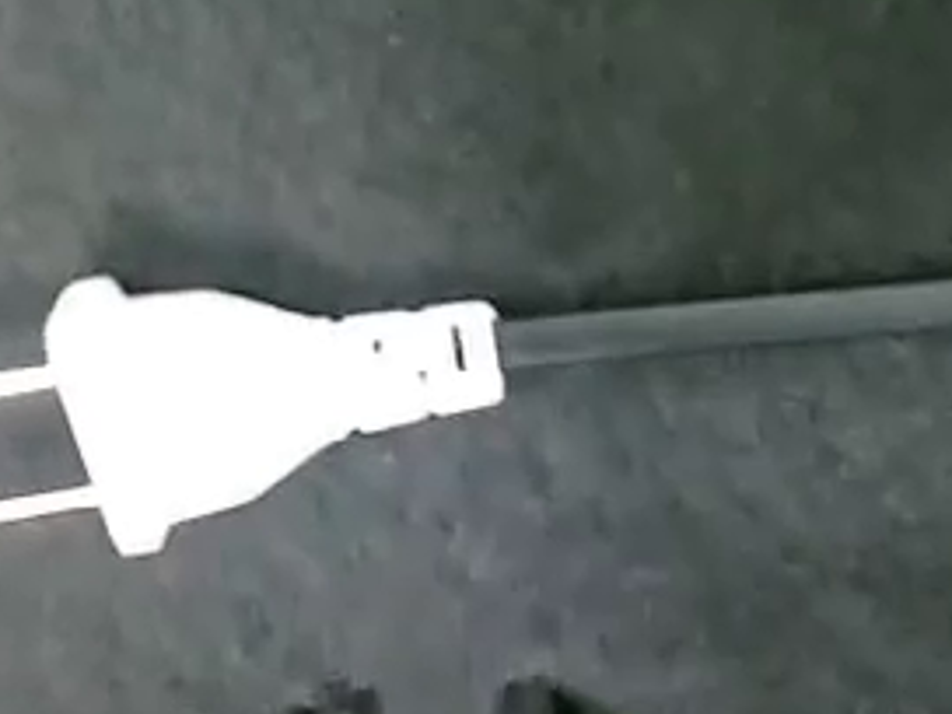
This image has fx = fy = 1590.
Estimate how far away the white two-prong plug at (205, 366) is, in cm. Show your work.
Physical size: about 2.2 cm
Edges: (174, 292), (261, 495)
Apparent size = sqrt((261 - 174)^2 + (495 - 292)^2) = 221 px
Depth = focal length * physical size / apparent size = 1590 * 2.2 / 221 = 15.8 cm
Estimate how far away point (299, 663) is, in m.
0.173
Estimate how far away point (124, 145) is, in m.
0.146
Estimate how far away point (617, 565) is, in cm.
16.4
